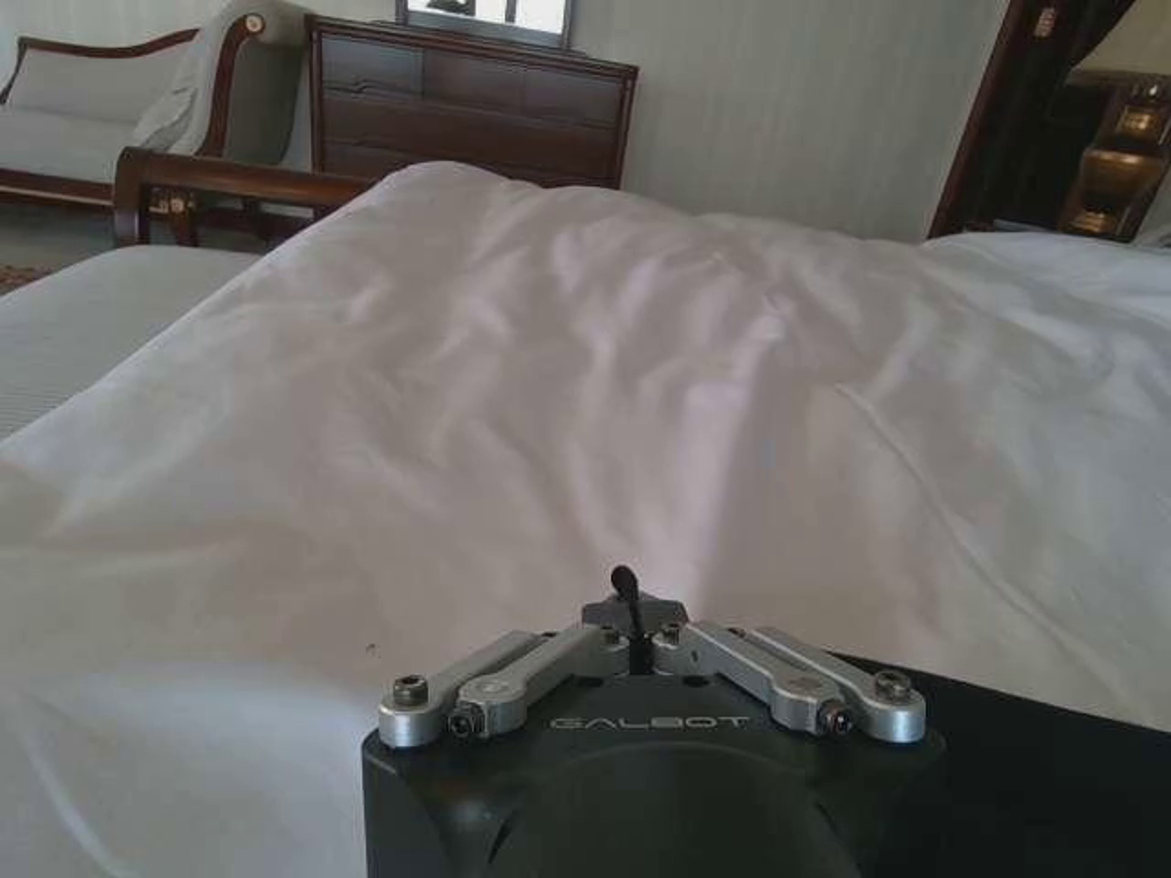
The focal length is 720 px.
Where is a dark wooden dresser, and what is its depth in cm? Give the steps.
Position in the image: (405, 96)
Endpoints: (314, 94), (627, 128)
Size in pixels = √((627 − 314)² + (128 − 94)²) = 315 px
Real size ≈ 112.2 cm
Depth = focal length × real size / size in pixels = 720 × 112.2 / 315 = 256.5 cm
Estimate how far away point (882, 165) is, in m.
3.26
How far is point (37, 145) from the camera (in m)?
2.28
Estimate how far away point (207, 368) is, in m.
0.38
